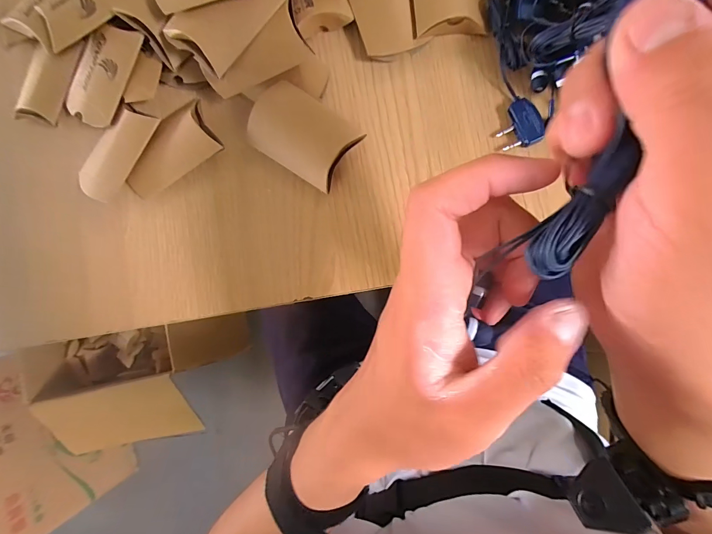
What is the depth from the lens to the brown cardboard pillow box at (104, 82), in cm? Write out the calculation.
Edges: (120, 29), (83, 123)
Physical size parallel to the image plane ≈ 8.5 cm
Size in the image = sqrt((120 - 83)^2 + (123 - 29)^2) = 101 px
Focal length ≈ 340 px
Depth = focal length * physical size / size in the image = 340 * 8.5 / 101 = 28.6 cm
